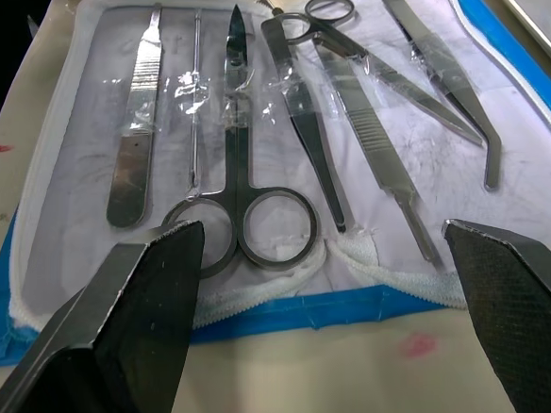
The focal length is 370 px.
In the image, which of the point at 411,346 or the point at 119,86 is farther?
the point at 119,86

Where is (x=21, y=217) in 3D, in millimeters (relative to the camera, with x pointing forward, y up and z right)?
(109, -3, -75)

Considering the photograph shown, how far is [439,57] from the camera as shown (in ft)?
0.491

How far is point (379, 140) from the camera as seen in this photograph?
5.04 inches

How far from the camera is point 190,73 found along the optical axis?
146 mm

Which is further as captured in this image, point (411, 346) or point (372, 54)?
point (372, 54)

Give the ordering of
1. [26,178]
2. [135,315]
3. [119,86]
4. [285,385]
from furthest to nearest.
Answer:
1. [119,86]
2. [26,178]
3. [285,385]
4. [135,315]

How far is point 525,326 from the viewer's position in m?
0.066

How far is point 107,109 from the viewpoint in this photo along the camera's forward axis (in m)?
0.137

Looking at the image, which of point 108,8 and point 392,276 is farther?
point 108,8

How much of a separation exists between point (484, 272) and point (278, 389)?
57 mm

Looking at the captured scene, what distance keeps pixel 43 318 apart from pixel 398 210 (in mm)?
102

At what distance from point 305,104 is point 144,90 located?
0.062m

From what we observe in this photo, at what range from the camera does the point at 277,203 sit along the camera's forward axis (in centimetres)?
11.7

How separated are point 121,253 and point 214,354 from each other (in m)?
0.042

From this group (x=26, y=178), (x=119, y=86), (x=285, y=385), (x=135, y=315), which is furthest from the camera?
(x=119, y=86)

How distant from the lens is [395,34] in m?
0.162

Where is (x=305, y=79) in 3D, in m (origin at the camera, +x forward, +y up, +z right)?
(0.146, 0.050, 0.012)

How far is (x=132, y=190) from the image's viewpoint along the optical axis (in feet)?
0.385

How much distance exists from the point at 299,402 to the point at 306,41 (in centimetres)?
14.1

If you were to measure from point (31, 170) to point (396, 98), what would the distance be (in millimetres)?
129

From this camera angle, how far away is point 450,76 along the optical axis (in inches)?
5.61

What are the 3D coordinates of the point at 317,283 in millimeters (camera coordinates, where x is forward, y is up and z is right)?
(104, -22, 12)
